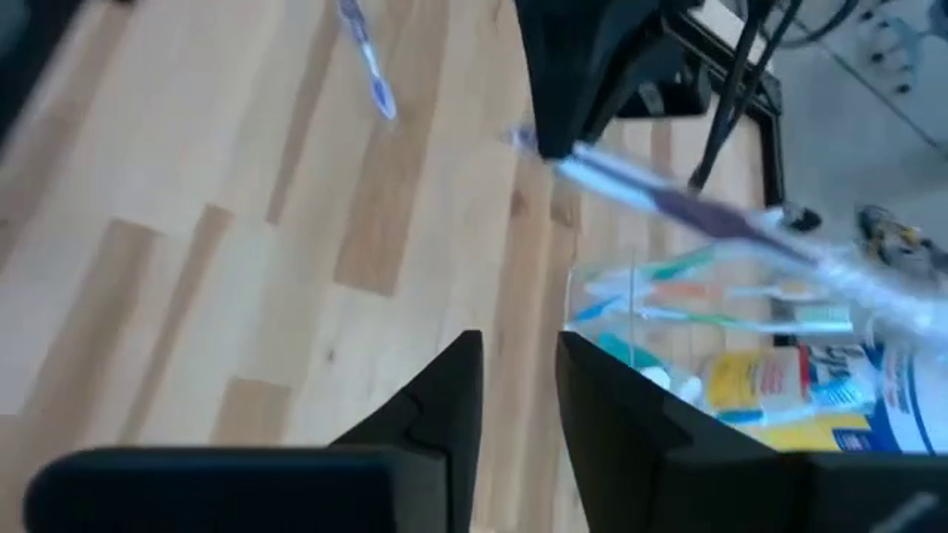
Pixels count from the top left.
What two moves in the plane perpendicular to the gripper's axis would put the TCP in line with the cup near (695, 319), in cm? Right 16.4 cm, down 11.5 cm
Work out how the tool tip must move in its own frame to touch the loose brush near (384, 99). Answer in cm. Left 8.2 cm, up 4.7 cm, forward 31.0 cm
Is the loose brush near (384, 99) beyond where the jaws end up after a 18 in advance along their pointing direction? No
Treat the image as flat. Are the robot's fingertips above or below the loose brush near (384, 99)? Below
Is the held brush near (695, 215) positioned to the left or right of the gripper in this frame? Right
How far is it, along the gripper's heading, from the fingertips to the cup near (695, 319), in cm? Roughly 24.4 cm
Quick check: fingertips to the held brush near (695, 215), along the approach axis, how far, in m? Roughly 0.065 m
